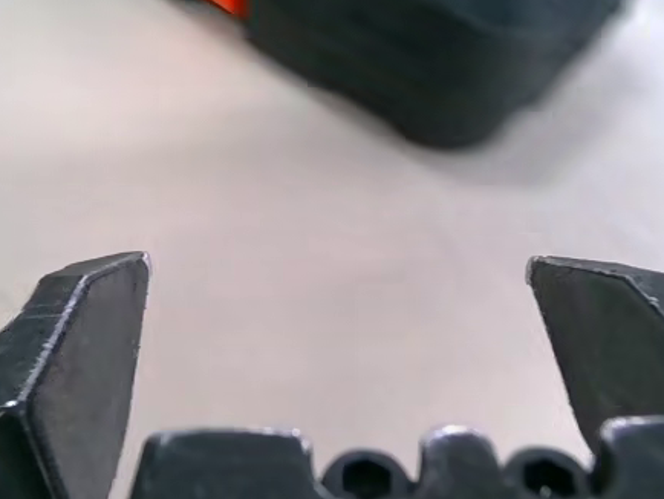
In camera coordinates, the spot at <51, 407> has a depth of 6.2 centimeters.
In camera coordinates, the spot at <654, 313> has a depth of 7.4 centimeters.
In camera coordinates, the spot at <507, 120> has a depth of 23.5 centimeters.
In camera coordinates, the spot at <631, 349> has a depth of 7.9 centimeters.
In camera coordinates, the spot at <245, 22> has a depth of 23.5 centimeters.
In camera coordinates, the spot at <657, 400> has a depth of 7.4 centimeters.
